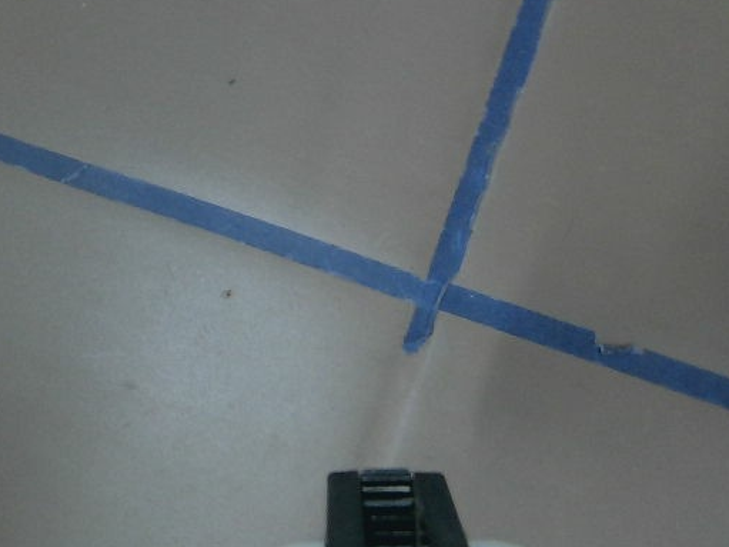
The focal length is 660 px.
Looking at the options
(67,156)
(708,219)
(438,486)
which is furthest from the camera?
(67,156)

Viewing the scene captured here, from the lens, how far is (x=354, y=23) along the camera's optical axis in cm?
22.6

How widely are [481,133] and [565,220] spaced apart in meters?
0.041

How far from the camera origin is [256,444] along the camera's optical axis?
0.785ft

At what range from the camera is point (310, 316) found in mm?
234

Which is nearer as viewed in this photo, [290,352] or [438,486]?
[438,486]

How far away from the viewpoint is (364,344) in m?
0.233

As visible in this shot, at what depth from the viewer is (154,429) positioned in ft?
0.798

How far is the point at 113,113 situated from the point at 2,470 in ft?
0.473

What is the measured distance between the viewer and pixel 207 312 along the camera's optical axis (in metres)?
0.238

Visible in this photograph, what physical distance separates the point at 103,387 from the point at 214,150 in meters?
0.098

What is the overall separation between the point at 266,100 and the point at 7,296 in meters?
0.124

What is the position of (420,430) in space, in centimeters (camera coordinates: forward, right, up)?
(23.2, 1.9, -5.5)

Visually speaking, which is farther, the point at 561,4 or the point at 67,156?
the point at 67,156

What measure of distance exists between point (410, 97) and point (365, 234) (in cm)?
4.9

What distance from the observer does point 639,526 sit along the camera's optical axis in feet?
0.742

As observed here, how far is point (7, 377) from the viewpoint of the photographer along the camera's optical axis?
24.9 cm

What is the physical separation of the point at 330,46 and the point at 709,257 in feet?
0.475

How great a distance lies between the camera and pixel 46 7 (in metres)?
0.238

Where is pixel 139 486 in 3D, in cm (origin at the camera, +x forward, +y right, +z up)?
(24.5, -8.5, -8.0)

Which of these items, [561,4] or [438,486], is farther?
[561,4]

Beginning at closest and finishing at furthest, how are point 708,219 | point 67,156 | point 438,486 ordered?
point 438,486, point 708,219, point 67,156

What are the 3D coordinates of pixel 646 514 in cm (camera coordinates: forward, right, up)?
(22.6, 9.5, -8.1)
